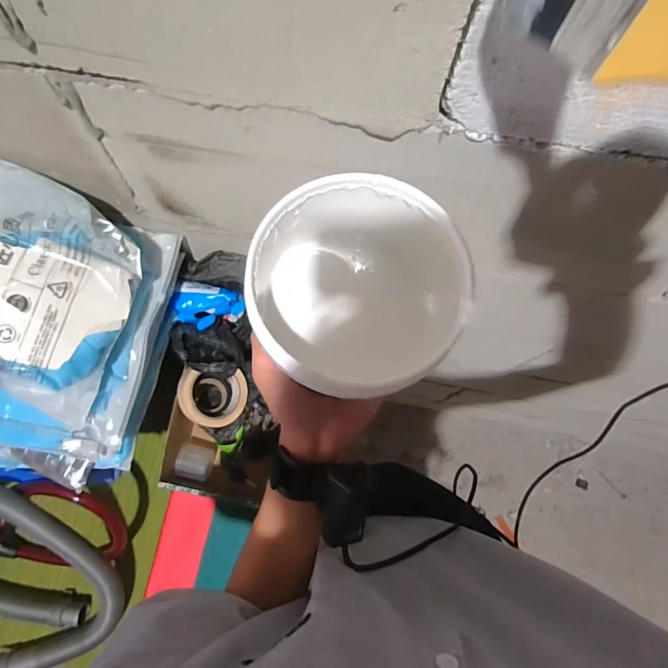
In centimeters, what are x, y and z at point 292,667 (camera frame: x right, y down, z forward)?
(-2.2, 17.5, 21.6)

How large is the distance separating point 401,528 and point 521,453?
1132 mm

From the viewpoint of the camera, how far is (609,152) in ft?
1.075

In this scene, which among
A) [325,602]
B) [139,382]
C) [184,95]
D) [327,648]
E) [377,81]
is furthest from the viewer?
[139,382]

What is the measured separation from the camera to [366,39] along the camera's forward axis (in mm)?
269

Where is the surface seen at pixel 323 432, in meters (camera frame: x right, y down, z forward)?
(-0.009, 0.078, 0.333)

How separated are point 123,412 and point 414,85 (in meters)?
0.441

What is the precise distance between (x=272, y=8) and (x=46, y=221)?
0.303 m

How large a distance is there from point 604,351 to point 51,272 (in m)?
0.770

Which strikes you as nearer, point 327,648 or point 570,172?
point 327,648

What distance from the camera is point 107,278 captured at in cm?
43.8

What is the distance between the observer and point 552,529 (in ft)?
4.543

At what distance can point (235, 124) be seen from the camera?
0.347 meters

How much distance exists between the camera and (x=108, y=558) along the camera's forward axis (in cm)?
59.5

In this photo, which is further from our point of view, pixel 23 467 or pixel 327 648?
pixel 23 467

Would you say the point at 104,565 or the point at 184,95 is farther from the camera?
the point at 104,565

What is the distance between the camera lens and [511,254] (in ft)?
1.561

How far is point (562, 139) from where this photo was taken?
0.323 metres

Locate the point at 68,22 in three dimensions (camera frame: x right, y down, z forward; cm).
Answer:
(-18.2, -21.4, 28.3)

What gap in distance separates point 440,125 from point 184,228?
33.7cm

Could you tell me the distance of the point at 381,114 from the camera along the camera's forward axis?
32.0 cm

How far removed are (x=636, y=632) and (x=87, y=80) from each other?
0.550m

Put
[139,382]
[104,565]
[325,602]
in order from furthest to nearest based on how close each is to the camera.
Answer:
1. [104,565]
2. [139,382]
3. [325,602]
